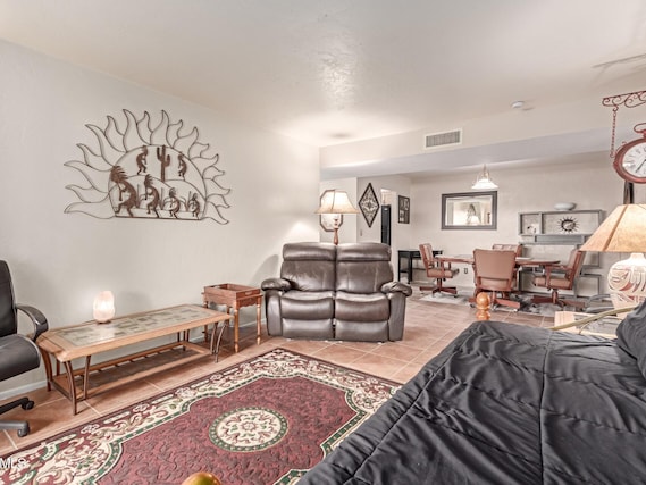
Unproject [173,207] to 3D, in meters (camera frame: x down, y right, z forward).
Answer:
(-0.34, -1.46, 3.31)

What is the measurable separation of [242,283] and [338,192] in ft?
5.38

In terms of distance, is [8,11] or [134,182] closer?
[8,11]

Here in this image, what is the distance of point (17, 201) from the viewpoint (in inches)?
92.8

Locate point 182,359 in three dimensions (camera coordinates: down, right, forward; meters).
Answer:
(0.98, -1.19, 2.87)

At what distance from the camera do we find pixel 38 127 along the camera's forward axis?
244cm

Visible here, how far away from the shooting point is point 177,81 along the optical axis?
116 inches

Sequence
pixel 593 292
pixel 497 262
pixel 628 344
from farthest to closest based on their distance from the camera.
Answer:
pixel 593 292 > pixel 497 262 > pixel 628 344

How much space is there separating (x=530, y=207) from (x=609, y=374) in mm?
6712

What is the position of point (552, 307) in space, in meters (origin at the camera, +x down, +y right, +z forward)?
(0.99, 3.48, 5.46)

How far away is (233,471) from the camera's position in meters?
1.61

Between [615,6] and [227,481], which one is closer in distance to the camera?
[227,481]

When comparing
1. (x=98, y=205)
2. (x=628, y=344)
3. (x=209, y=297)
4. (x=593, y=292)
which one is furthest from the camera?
(x=593, y=292)

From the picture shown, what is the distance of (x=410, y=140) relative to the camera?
4355 mm

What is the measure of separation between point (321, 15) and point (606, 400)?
222cm

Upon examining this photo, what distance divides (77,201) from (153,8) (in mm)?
1559

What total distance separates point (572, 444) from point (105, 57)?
3357mm

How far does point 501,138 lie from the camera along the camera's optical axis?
383cm

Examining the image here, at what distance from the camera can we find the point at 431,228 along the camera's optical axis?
8123 mm

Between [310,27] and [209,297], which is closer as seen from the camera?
[310,27]

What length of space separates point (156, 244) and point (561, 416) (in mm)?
3154

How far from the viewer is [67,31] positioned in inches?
86.4

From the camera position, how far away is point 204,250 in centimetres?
362
